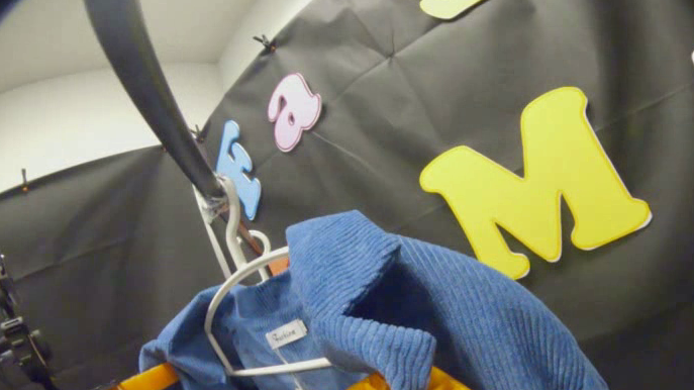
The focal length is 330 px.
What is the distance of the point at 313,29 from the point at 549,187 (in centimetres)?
78.0

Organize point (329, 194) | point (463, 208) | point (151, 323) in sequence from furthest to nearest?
point (151, 323) > point (329, 194) > point (463, 208)

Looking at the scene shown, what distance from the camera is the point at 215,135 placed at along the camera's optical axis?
117.3 cm

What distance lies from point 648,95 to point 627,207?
0.22 meters

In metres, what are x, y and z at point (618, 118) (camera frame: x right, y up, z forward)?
(0.412, 0.159, 0.367)

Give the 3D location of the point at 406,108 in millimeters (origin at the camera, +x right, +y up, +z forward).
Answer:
(115, 202, 635)

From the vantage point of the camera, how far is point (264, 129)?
95.6 cm

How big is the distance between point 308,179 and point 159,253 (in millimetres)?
663

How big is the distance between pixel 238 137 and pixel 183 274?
54.8 cm

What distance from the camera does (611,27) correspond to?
0.35 metres

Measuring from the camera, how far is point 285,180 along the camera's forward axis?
2.900 ft

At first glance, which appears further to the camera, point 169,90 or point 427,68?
point 427,68

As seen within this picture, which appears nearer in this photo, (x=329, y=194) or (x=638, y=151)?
(x=638, y=151)

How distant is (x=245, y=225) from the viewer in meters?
1.03

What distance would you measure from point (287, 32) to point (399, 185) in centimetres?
69.8

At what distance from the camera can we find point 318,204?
31.23 inches

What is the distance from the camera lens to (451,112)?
569mm

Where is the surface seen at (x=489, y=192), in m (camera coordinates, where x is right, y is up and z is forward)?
(0.237, 0.009, 0.508)

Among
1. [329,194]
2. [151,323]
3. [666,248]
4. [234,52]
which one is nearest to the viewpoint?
[666,248]

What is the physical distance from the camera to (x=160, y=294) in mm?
995

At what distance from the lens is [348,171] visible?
2.401 feet

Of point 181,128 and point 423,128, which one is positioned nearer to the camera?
point 181,128

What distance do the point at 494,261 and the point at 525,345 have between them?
444mm
